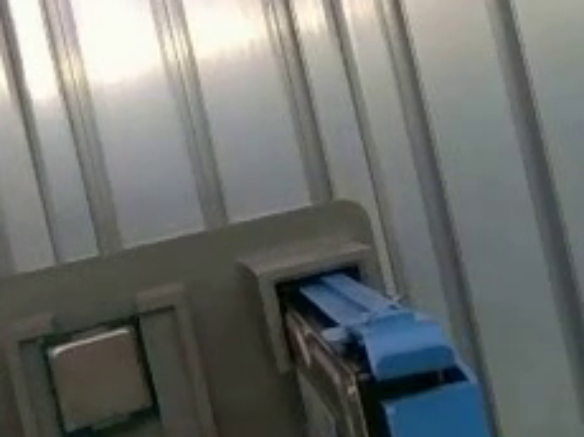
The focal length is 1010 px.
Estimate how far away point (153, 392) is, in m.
0.36
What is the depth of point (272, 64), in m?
0.37
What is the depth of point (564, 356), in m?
0.37
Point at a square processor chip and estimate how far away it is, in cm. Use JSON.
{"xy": [105, 377], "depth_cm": 35.1}
